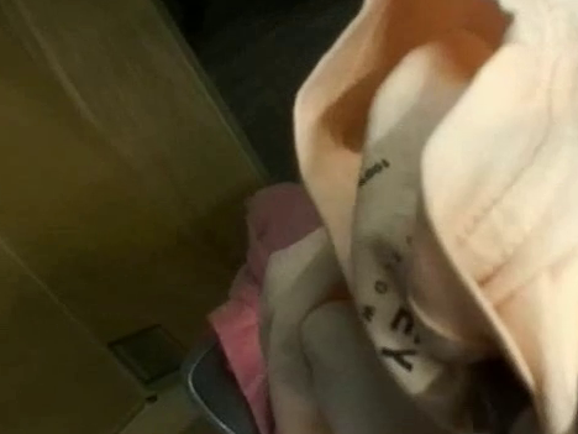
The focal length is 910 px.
How far is point (322, 392) from me, looking through this camera, in cm?
17.0

How far off is point (385, 277) from point (324, 22), in cm?
142.7

In this picture, how far from the camera is point (87, 79), in cm?
87.5

